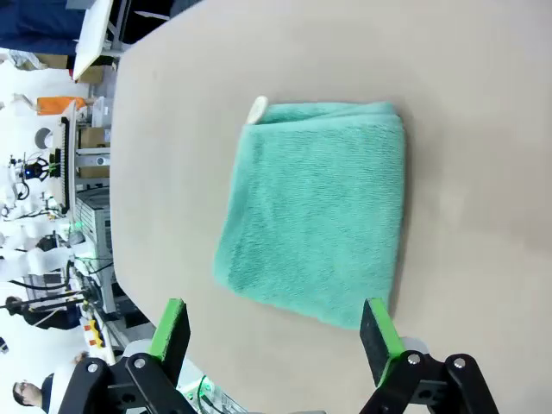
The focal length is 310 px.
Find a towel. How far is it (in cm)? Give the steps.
Pixel: (315, 211)
Opposite edges: (295, 312), (338, 103)
Size in the image = sqrt((338 - 295)^2 + (312 - 103)^2) = 213 px
Real size: about 19.4 cm
Depth = focal length * real size / size in the image = 310 * 19.4 / 213 = 28.2 cm
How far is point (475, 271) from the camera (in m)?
0.18
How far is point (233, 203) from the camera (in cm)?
32.5
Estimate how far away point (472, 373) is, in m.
0.08
